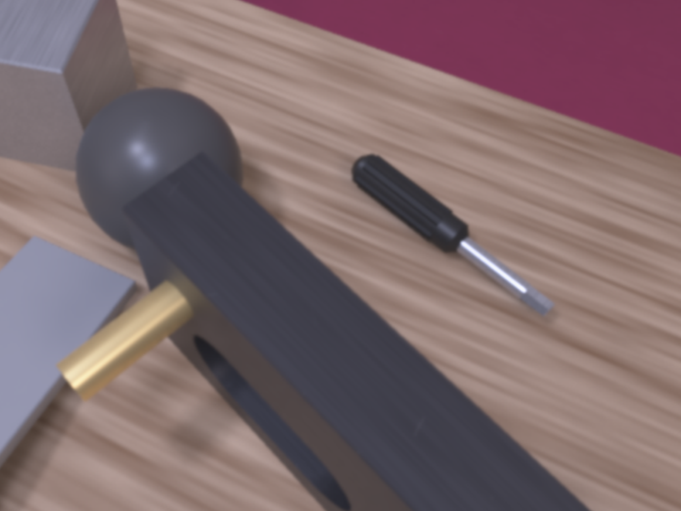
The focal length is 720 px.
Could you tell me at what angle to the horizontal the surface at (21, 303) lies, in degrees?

12

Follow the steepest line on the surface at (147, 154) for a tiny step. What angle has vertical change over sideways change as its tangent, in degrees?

24

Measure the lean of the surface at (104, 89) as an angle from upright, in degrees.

0

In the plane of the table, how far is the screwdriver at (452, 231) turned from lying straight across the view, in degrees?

42

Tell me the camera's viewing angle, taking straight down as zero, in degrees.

30

